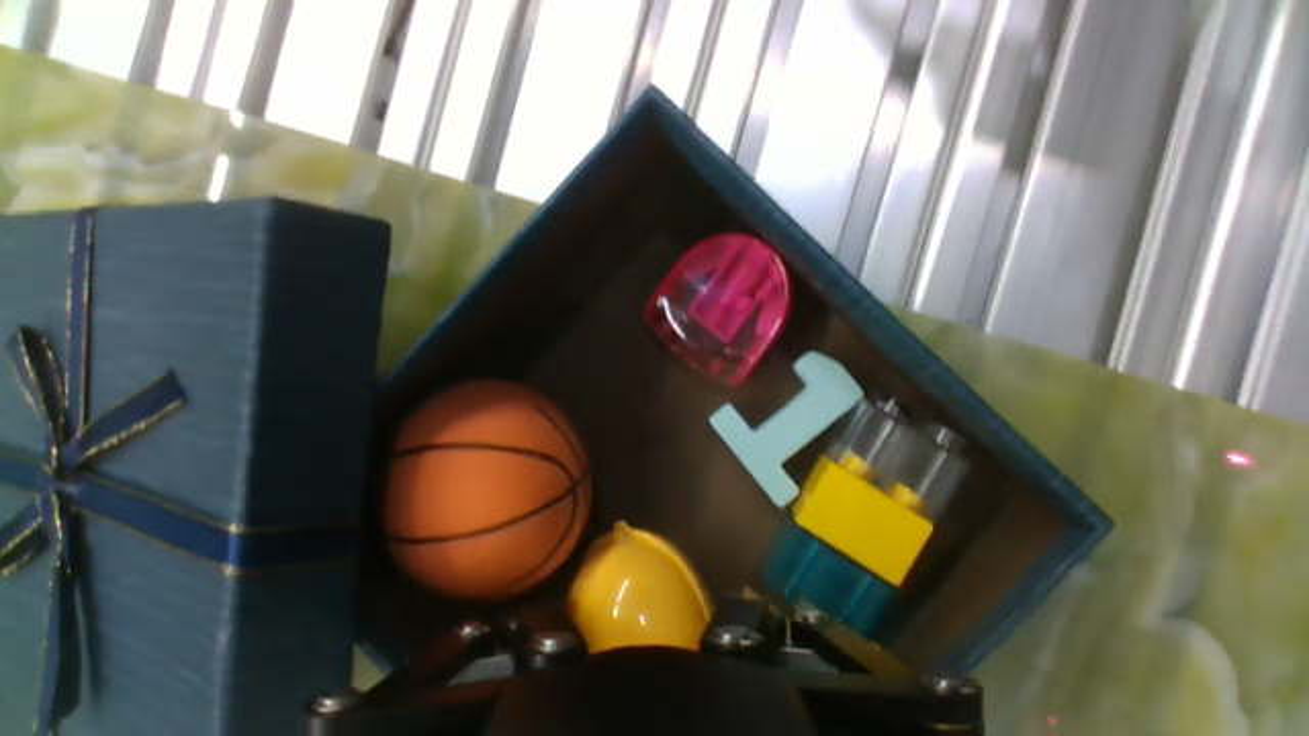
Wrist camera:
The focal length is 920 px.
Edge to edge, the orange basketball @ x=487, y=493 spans 5.2 centimetres.
